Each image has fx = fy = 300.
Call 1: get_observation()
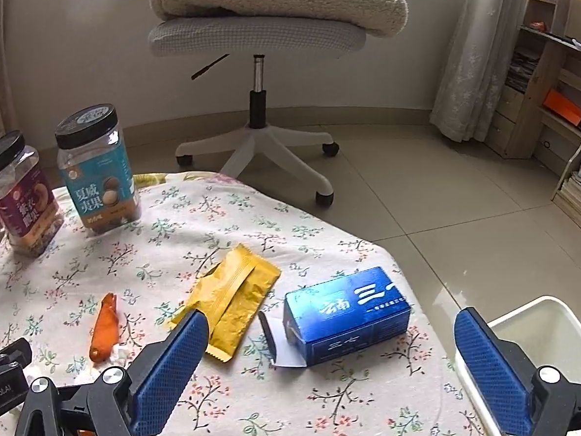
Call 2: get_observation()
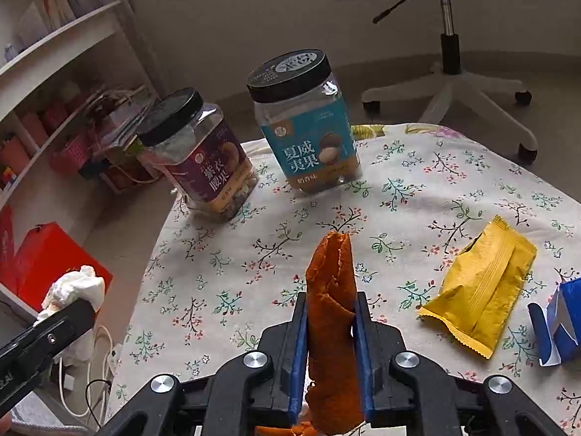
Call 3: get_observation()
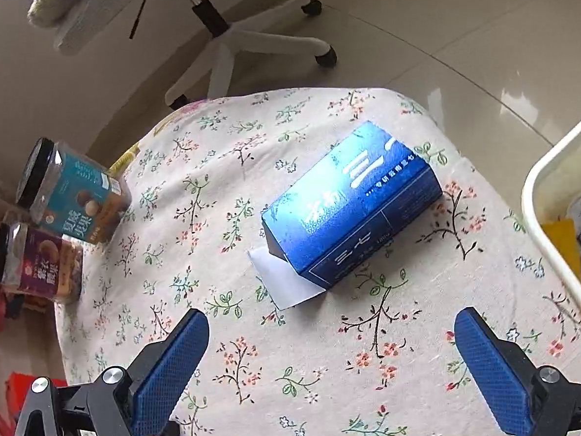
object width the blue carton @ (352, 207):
7.2 cm
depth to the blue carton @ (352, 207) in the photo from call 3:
18.6 cm
